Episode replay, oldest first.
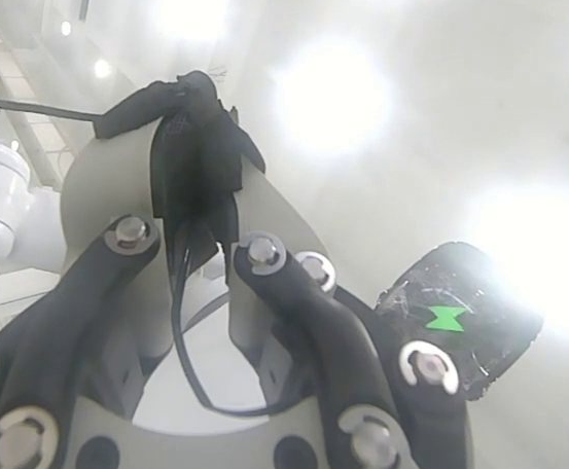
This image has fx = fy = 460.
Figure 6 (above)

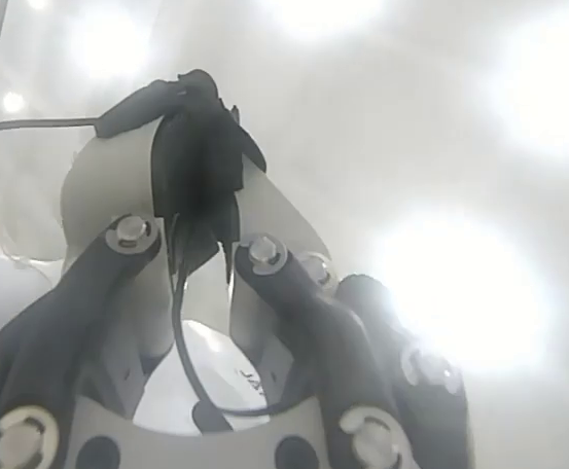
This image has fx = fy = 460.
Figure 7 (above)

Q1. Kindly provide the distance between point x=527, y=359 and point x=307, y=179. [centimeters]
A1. 239

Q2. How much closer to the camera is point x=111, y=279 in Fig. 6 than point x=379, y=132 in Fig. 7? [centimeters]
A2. 431

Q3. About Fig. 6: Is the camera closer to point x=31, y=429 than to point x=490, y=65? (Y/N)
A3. Y

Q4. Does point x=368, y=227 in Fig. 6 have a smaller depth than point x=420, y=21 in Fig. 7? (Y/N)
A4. N

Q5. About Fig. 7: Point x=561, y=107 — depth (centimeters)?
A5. 400

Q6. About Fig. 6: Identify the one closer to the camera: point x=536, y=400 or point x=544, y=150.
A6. point x=544, y=150

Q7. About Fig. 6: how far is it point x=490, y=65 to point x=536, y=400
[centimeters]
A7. 294

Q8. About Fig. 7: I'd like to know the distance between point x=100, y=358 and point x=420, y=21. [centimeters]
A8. 458

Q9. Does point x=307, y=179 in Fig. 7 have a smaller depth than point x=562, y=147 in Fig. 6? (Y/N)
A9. N

